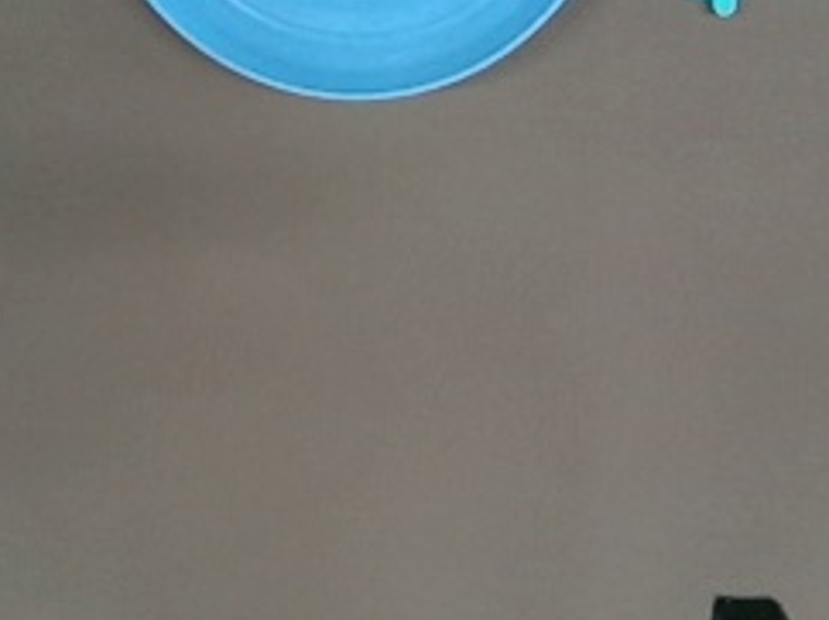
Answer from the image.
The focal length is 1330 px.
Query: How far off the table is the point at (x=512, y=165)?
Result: 0.0 cm
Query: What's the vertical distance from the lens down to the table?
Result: 51.8 cm
